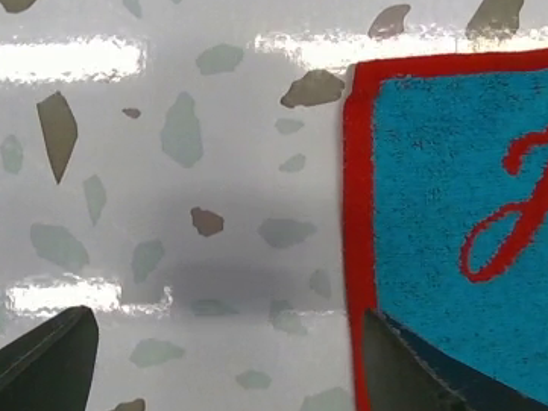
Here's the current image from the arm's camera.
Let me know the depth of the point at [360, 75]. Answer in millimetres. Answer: Around 179 mm.
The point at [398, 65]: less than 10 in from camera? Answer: Yes.
